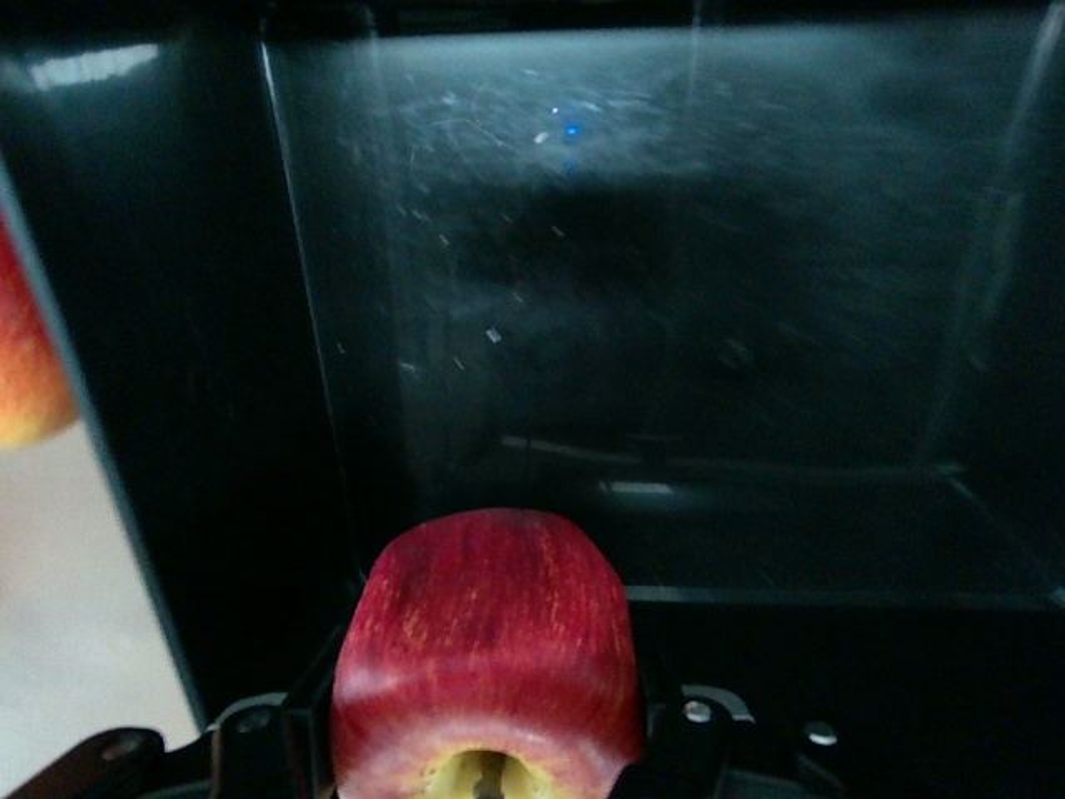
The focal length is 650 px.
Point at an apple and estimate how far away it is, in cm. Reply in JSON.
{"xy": [486, 683], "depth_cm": 11.3}
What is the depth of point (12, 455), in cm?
26.9
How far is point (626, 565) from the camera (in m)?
0.268
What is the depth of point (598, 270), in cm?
21.6
